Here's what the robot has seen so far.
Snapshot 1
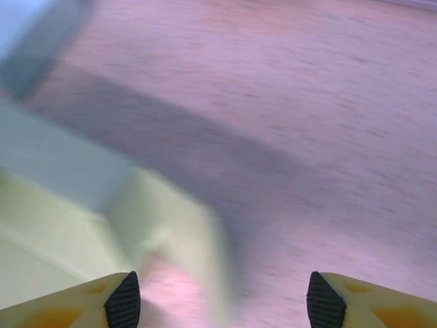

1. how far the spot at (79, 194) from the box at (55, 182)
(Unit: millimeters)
Roughly 13 mm in a straight line.
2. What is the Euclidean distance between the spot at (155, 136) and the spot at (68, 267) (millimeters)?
Roughly 123 mm in a straight line.
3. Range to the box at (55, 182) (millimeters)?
Around 146 mm.
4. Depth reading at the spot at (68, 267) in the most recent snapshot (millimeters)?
Roughly 245 mm.
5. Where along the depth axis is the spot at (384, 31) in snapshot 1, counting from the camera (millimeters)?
Its depth is about 268 mm.
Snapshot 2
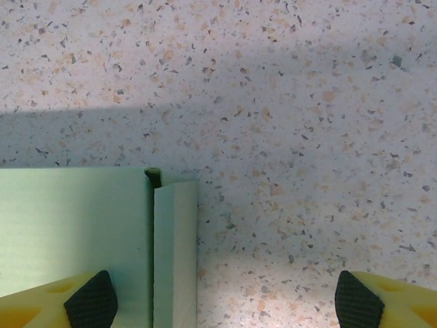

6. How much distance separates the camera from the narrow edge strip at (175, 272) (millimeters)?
It's about 111 mm away.
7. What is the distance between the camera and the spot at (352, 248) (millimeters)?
Depth: 118 mm.
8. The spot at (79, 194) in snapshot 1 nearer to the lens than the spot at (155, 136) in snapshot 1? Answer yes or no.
Yes.
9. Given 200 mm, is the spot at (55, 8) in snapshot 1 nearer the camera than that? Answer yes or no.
No.
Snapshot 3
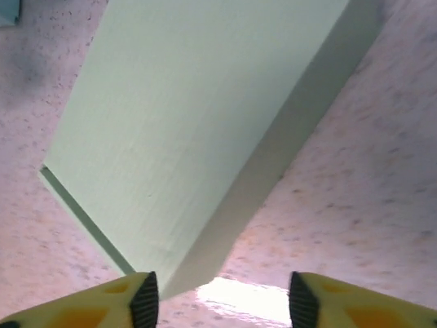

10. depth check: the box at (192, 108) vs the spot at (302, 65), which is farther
The box at (192, 108), it's more distant.
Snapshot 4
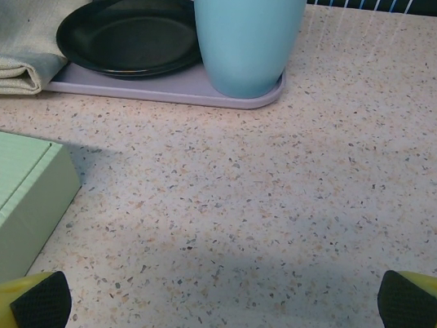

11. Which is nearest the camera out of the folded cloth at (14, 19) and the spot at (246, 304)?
The spot at (246, 304), by the look of it.
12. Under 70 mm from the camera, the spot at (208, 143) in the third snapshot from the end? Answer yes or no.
No.
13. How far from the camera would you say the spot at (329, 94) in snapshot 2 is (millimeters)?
It's roughly 121 mm from the lens.
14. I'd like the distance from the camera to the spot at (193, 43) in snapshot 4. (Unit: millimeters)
Depth: 295 mm.
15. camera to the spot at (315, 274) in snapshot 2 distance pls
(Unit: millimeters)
About 120 mm from the camera.
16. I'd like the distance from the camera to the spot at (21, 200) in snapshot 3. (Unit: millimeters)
About 260 mm.
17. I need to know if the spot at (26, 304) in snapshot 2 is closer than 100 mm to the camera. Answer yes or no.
Yes.
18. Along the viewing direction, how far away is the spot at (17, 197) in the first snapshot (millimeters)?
It's 266 mm away.
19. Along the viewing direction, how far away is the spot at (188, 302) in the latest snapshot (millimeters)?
Looks like 164 mm.
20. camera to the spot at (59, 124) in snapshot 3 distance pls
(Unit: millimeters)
Approximately 170 mm.
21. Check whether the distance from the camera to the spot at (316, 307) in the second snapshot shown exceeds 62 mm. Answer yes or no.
Yes.
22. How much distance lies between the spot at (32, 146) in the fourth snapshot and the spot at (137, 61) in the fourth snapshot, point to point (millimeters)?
That's roughly 137 mm.
